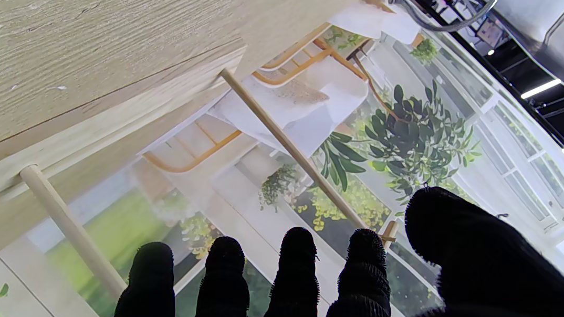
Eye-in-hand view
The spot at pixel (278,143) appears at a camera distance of 61 cm.
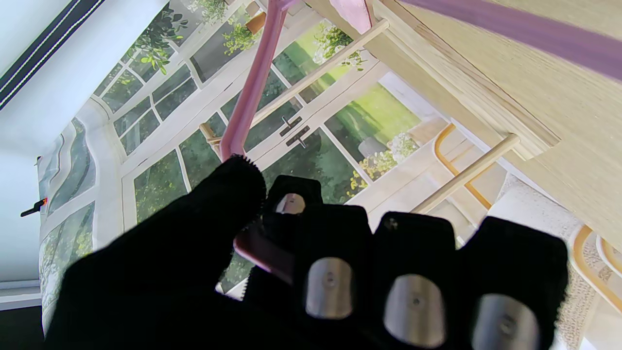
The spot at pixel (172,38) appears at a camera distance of 96 cm.
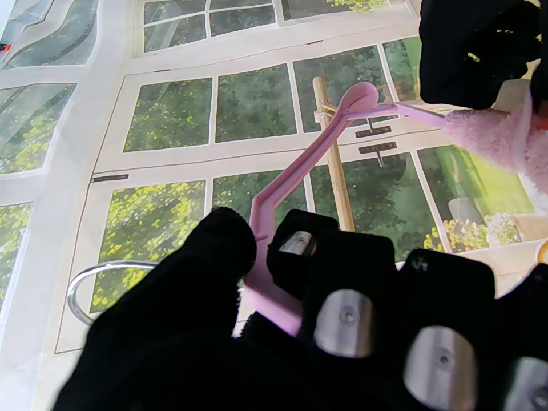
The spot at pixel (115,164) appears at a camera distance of 64 cm.
